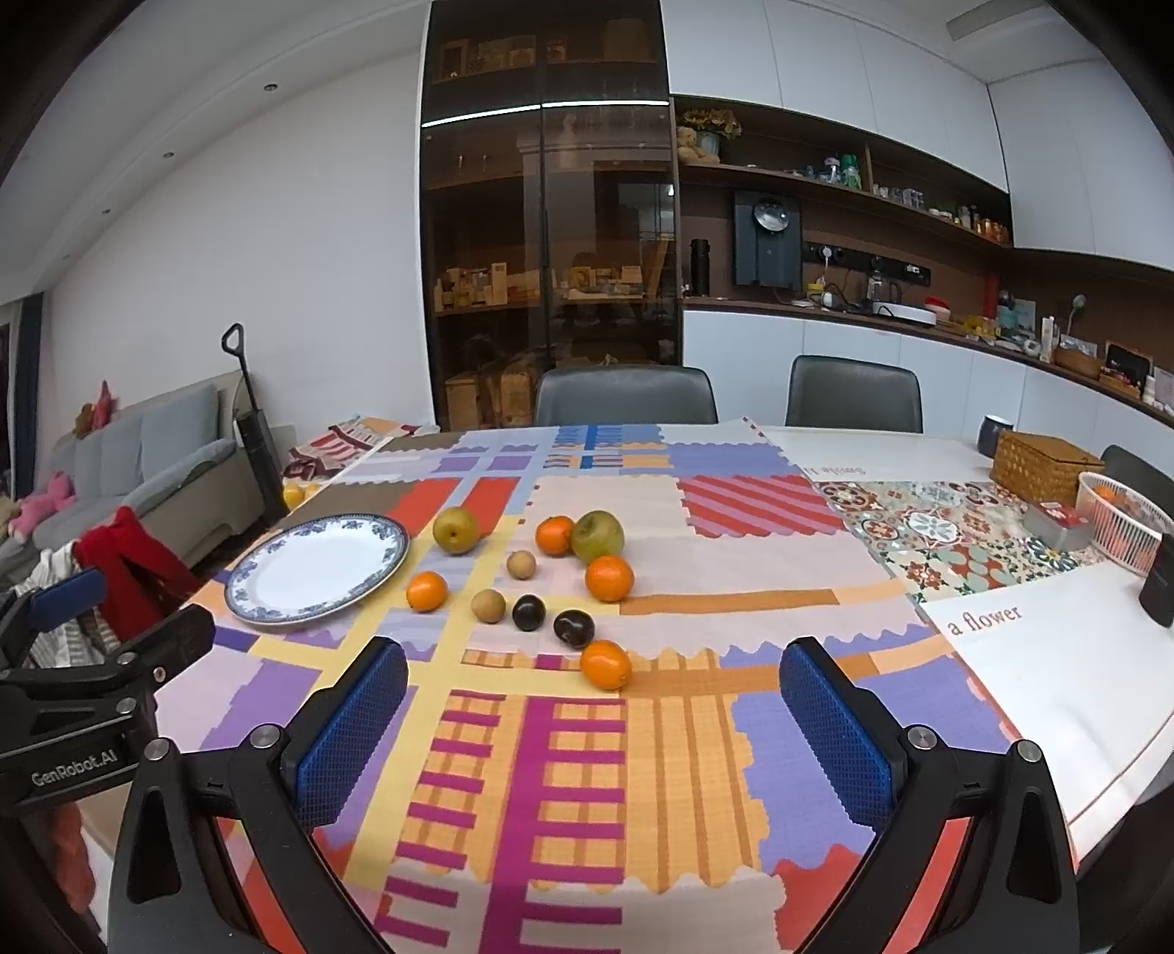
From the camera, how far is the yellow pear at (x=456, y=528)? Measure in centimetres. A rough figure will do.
43 cm
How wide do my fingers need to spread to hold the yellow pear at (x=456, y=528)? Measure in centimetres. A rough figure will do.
5 cm
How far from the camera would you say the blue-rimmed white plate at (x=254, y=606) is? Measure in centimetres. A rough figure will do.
34 cm
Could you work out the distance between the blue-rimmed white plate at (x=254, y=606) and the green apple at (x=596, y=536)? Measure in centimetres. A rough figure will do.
34 cm
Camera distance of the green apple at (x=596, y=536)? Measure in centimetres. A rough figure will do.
40 cm
